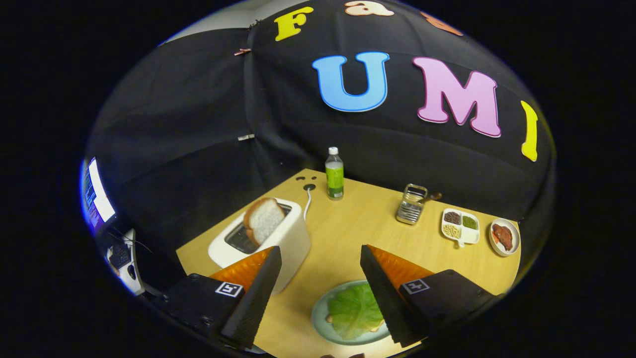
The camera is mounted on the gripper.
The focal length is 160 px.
> From where this photo was taken, how far away is the bread slice at (x=263, y=219)?
1) 7.4 cm
2) 50.8 cm
3) 14.0 cm
4) 26.7 cm
4)
> camera to the tabletop at (x=358, y=223) distance pls
1) 17.9 cm
2) 48.7 cm
3) 10.9 cm
4) 29.5 cm
2)
> distance camera the toaster at (x=293, y=238)
1) 43.8 cm
2) 30.5 cm
2)
